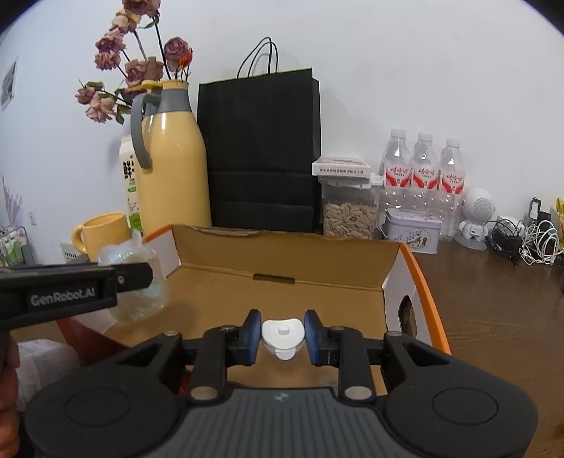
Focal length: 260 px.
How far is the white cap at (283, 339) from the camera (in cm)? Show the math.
True size ≈ 2.0 cm
Opposite edges: (282, 319), (285, 360)
Size in pixels = √((285 − 282)² + (360 − 319)²) = 41 px
Distance from the camera = focal length × true size / size in pixels = 260 × 2.0 / 41 = 12.7 cm
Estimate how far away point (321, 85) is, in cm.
47.9
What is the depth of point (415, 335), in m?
0.183
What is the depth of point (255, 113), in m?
0.446
